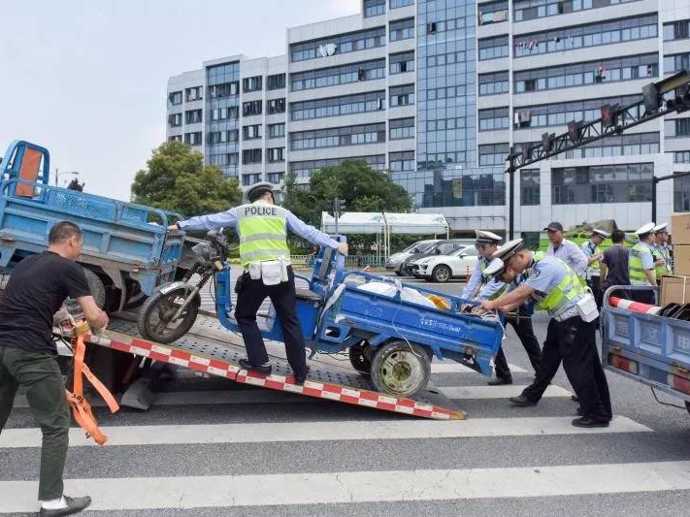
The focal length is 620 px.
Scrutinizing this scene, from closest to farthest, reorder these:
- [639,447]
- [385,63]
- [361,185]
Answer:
[639,447] < [361,185] < [385,63]

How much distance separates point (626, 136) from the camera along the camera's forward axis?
50.2 m

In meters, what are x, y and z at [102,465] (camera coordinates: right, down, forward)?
(-1.69, 1.44, 4.27)

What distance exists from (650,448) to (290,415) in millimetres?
2970

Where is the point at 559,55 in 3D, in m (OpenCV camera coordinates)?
(18.10, -17.12, 52.16)

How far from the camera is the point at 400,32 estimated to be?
192 feet

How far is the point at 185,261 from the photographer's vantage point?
6.37 m

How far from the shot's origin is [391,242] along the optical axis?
3500 cm

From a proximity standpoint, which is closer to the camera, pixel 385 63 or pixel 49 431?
pixel 49 431

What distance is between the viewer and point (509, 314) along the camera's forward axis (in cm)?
637

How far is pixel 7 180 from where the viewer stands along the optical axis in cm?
569

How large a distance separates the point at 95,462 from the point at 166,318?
1.53 m

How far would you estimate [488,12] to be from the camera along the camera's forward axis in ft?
179

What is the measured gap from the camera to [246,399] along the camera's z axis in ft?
20.0

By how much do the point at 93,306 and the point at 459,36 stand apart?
186 feet

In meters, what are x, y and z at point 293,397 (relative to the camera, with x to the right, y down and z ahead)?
(-0.52, 1.40, 6.22)

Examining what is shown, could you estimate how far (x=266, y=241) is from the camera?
206 inches

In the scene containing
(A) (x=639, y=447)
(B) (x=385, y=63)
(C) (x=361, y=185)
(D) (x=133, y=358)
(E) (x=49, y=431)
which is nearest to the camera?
(E) (x=49, y=431)

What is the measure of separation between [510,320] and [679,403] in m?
1.83

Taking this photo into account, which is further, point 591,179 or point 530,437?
point 591,179

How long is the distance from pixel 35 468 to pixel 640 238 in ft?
28.2

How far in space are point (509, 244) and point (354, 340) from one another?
164 cm
